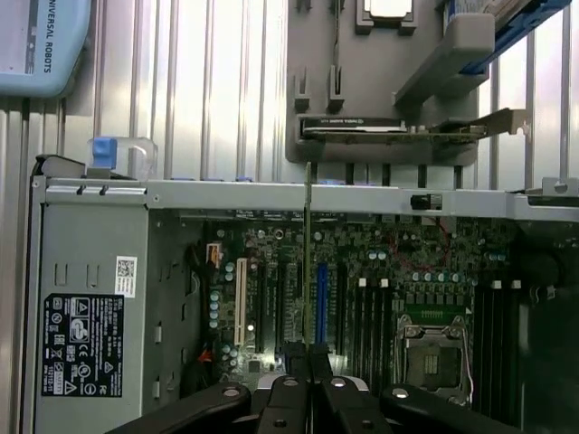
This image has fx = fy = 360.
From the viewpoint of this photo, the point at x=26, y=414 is 21.8 cm away.
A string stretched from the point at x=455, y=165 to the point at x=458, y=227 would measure 7.2 cm.
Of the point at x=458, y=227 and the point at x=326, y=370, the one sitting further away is the point at x=458, y=227.
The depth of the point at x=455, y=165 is 38.9 cm.
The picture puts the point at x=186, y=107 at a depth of 38.7 cm.
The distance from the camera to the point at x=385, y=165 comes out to 39.0 cm.
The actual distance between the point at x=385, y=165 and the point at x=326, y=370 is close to 30.5 cm.
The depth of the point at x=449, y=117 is 38.4 cm.
